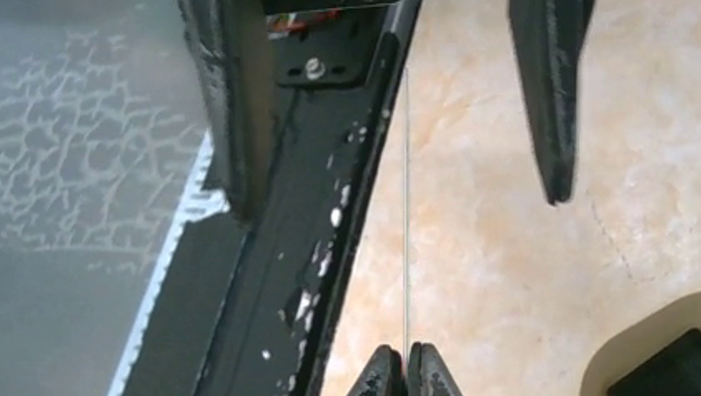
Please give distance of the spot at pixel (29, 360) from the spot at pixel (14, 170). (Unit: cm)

17.9 cm

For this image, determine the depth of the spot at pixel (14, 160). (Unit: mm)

615 mm

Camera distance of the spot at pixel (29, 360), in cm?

49.8 cm

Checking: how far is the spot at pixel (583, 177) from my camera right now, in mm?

398 mm

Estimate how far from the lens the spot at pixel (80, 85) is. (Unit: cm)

63.0 cm

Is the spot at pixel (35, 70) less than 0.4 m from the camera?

no

